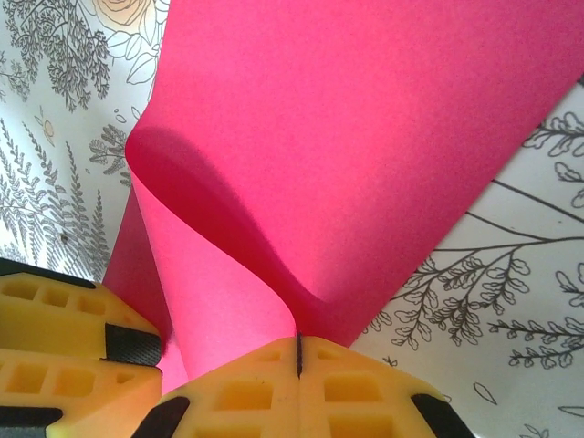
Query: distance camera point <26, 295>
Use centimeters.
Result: 12.9 centimeters
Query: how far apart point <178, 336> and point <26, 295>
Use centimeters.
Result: 6.1 centimeters
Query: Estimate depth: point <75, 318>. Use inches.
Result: 4.9 inches
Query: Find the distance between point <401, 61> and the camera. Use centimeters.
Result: 6.9 centimeters
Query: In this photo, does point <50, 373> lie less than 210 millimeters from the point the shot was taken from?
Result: Yep
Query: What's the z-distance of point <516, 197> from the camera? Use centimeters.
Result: 6.5 centimeters
